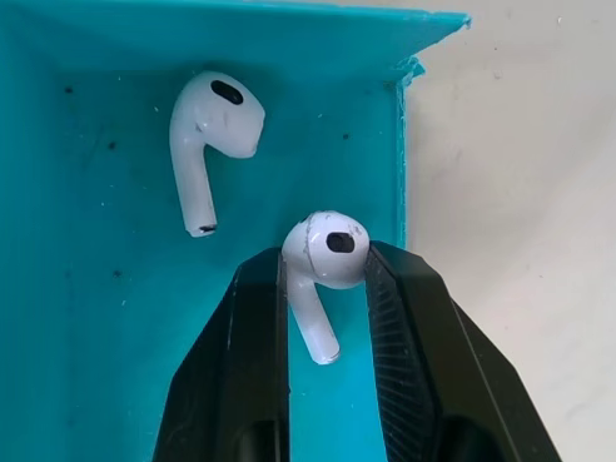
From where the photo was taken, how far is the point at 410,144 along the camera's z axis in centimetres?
13.0

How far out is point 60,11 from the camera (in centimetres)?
7.7

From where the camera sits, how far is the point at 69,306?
4.28 inches

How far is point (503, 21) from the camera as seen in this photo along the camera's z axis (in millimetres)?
136

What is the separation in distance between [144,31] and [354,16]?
1.47 inches

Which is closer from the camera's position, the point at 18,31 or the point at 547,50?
the point at 18,31

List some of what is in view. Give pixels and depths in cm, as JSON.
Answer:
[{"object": "small stemmed plastic earbuds", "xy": [213, 143], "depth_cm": 10.4}]

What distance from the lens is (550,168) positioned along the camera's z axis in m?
0.145

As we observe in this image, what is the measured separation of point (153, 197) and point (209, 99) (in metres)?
0.027

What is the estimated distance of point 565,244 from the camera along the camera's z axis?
0.149 metres

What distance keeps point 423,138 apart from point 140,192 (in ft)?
0.241

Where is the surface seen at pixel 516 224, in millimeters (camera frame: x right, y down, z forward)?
(60, -2, 144)

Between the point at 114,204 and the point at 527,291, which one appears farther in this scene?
the point at 527,291

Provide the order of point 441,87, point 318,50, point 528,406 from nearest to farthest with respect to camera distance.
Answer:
1. point 528,406
2. point 318,50
3. point 441,87

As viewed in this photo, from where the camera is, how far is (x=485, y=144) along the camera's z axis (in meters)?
0.137

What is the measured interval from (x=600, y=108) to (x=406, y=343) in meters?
0.118

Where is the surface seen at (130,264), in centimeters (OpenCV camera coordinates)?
(-4.0, 0.8, 11.0)

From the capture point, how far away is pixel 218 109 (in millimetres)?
100
